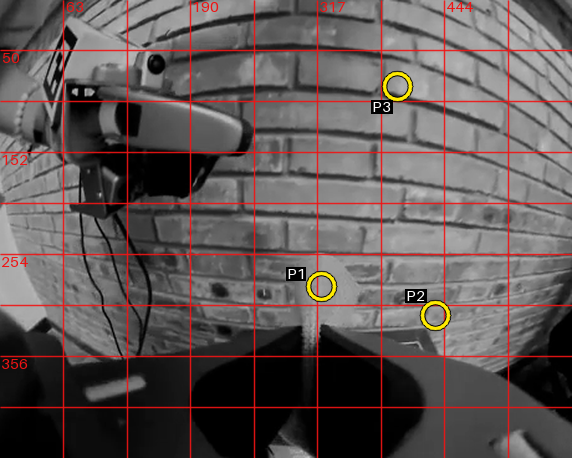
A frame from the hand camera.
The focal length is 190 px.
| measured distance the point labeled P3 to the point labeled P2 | 45.1 centimetres |
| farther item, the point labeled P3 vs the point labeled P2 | The point labeled P2 |
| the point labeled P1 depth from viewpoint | 8.3 centimetres |
